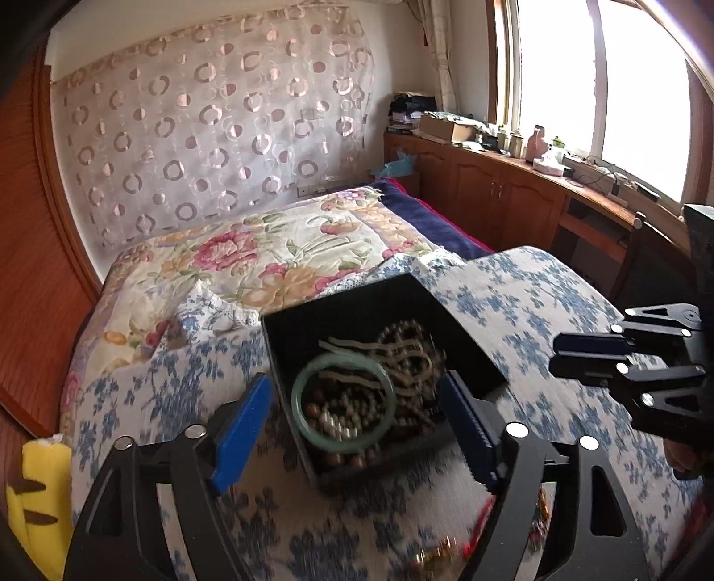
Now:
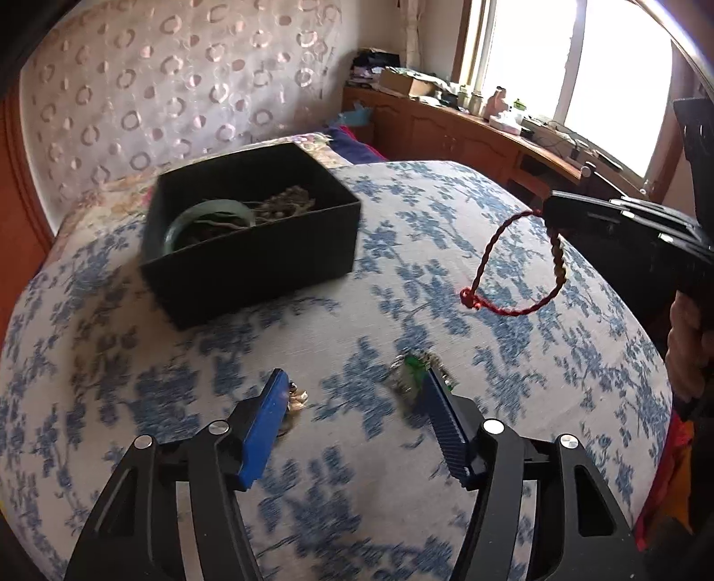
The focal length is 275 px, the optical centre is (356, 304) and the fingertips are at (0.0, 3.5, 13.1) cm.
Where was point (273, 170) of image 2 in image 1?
[386, 303]
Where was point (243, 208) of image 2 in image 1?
[372, 361]
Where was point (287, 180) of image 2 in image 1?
[401, 311]
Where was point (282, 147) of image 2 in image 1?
[398, 280]
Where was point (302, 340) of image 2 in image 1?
[448, 499]
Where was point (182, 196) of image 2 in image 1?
[293, 336]
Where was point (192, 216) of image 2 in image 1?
[316, 369]
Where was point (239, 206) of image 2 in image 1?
[368, 360]
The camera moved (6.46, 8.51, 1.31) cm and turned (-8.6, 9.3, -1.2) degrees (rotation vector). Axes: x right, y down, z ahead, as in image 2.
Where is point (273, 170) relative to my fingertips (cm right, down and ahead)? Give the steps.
Same point in image 1: (386, 303)
Lens distortion: too large to triangulate
Depth by eye ≈ 21.8 cm
Right of the camera ≈ -7.4 cm
Down from the camera ≈ -12.1 cm
From the fingertips = (right, down, depth) - fingertips = (-7.4, -12.1, 21.8) - (0.0, 3.5, 13.1) = (-7.4, -15.6, 8.7) cm
Between the fingers? no
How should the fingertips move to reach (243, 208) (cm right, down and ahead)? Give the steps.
Same point in image 1: (372, 361)
Lens distortion: too large to triangulate
Depth by eye ≈ 18.2 cm
Right of the camera ≈ -8.3 cm
Down from the camera ≈ -7.1 cm
From the fingertips = (right, down, depth) - fingertips = (-8.3, -7.1, 18.2) - (0.0, 3.5, 13.1) = (-8.3, -10.6, 5.1) cm
Between the fingers? no
